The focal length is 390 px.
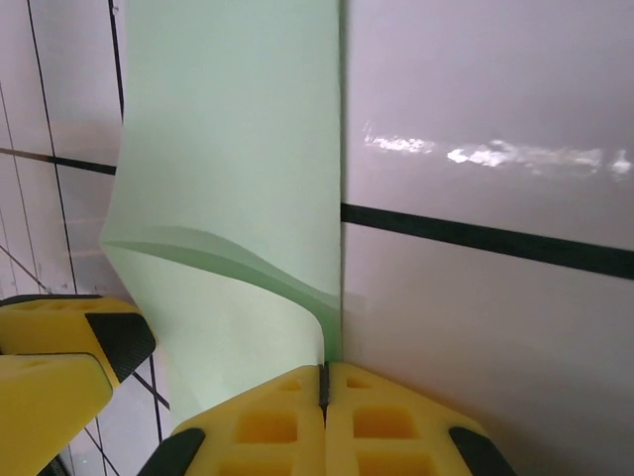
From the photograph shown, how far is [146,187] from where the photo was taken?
0.142m

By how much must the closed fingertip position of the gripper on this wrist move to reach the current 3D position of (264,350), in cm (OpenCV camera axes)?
(-1.7, -0.3, 1.9)

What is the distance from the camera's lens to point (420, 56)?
0.065 metres

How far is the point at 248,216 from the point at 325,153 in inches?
1.26

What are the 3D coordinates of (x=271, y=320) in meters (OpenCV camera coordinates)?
(-0.012, 0.021, 0.107)

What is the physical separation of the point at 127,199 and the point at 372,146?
117 mm

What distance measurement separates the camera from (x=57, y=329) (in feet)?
0.469

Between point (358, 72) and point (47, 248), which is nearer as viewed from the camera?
point (358, 72)

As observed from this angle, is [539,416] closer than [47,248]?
Yes

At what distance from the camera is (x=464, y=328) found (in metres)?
0.070

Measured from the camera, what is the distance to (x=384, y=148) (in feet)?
0.241

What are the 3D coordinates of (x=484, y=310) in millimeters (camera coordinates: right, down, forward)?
(29, 12, 66)

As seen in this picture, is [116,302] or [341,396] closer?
[341,396]

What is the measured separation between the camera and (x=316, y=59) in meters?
0.080

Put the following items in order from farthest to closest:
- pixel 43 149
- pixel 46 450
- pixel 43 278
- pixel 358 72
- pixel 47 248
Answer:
pixel 43 278 → pixel 47 248 → pixel 43 149 → pixel 46 450 → pixel 358 72

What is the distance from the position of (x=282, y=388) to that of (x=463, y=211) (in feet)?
0.157

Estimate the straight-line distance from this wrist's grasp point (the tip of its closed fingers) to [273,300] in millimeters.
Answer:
26

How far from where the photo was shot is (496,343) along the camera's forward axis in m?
0.066

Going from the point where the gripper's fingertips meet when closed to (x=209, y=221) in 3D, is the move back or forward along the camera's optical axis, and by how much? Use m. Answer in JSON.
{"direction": "forward", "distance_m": 0.025}

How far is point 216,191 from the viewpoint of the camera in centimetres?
11.3

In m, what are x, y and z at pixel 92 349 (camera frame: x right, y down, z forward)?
(-0.083, 0.040, 0.144)

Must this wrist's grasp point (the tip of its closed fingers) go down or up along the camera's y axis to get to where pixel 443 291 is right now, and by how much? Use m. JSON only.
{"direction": "up", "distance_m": 0.026}

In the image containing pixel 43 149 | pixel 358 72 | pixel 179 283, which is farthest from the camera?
pixel 43 149

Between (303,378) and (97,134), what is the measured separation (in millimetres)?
147

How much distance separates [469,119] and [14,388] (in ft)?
0.383

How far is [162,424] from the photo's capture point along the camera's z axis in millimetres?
181

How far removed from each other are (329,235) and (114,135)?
0.116 m
